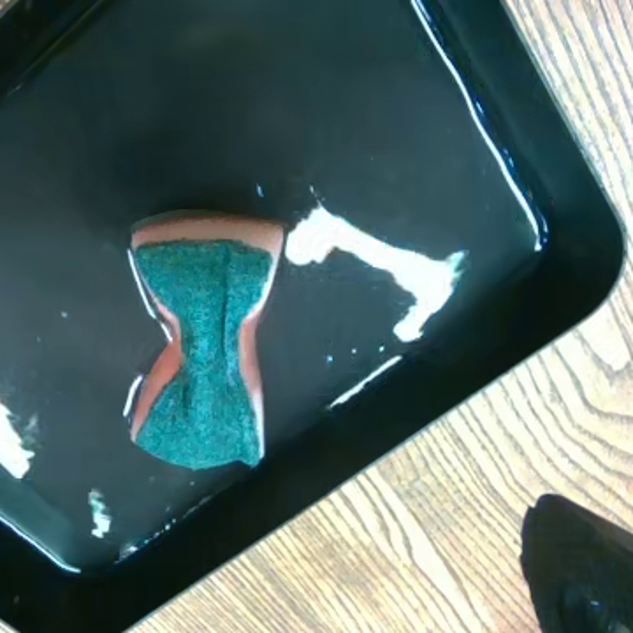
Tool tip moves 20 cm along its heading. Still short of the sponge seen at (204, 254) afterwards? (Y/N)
N
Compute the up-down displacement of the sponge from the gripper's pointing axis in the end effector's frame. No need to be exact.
up by 1 cm
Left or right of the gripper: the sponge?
left
